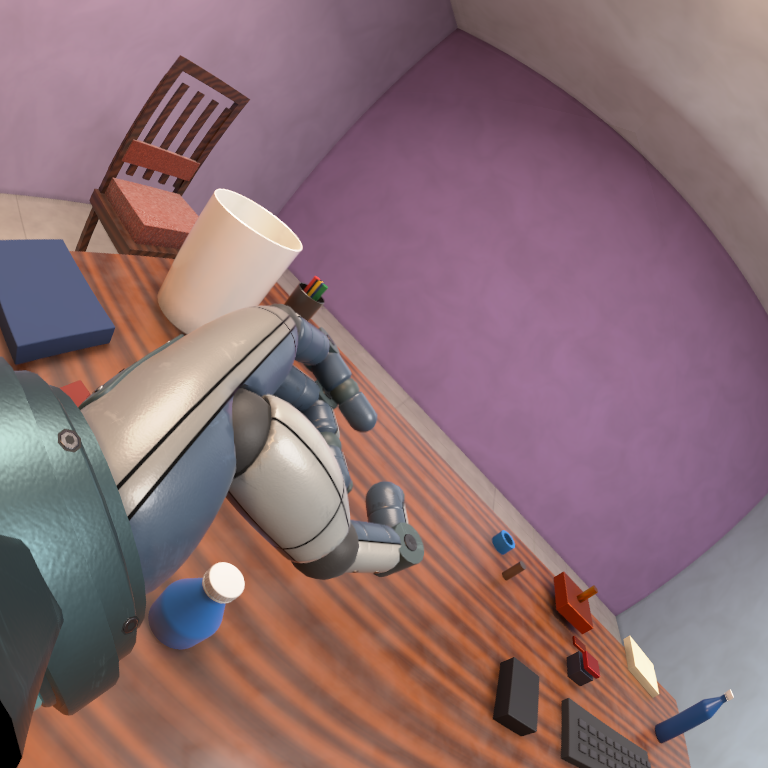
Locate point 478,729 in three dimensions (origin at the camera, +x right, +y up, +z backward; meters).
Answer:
(0.130, -0.473, -0.342)

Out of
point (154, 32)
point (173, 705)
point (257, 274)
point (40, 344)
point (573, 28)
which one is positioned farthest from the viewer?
point (573, 28)

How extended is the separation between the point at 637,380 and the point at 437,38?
3897 mm

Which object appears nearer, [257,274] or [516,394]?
[257,274]

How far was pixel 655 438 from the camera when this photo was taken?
278.2 centimetres

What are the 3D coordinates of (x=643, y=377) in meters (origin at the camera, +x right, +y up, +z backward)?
(2.302, 0.058, -2.750)

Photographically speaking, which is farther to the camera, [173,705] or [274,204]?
[274,204]

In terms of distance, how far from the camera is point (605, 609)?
3.071 metres

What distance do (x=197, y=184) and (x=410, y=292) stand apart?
2096 millimetres

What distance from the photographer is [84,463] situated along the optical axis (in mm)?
40

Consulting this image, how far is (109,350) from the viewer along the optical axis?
402 mm

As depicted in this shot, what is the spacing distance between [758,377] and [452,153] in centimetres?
369.5

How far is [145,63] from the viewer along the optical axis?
1.272 m

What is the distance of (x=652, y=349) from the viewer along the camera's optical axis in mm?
2683

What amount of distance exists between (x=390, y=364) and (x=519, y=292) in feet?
4.429

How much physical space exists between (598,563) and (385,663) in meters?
3.868

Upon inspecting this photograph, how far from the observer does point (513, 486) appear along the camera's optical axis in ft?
10.817

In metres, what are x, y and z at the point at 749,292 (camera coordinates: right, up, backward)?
(3.445, 0.862, -2.220)

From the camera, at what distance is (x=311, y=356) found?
0.154m

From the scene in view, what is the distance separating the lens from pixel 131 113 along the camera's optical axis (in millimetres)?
1498

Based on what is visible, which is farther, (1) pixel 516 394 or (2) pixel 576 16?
(1) pixel 516 394

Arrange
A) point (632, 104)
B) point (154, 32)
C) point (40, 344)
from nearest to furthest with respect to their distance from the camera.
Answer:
point (40, 344), point (154, 32), point (632, 104)

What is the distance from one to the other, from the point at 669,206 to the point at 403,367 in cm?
298.2
